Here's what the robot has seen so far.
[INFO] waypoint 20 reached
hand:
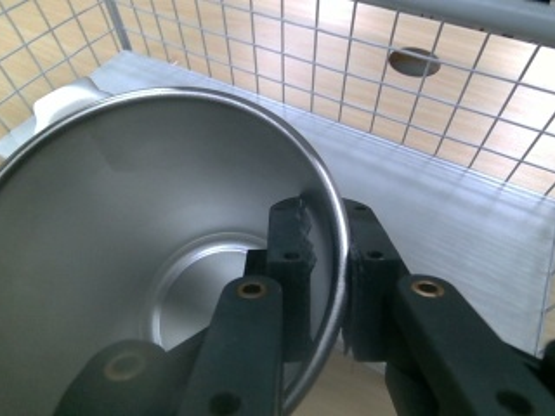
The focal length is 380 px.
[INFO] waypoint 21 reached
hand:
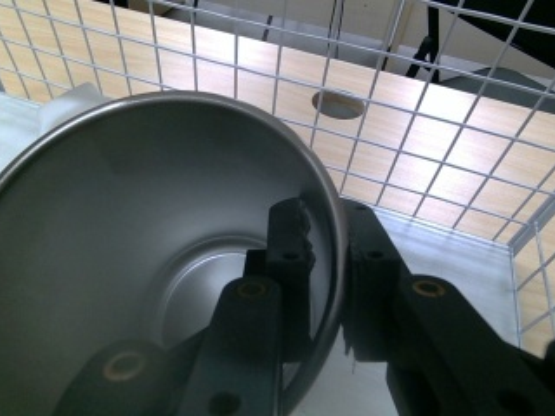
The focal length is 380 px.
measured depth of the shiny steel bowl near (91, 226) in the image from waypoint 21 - 14.6 cm.
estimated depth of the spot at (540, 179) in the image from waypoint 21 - 29.1 cm.
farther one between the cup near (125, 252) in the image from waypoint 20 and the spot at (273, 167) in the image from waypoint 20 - The cup near (125, 252) in the image from waypoint 20.
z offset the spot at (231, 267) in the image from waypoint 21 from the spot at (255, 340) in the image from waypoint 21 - 11.8 cm.
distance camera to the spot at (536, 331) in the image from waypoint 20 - 19.6 cm.
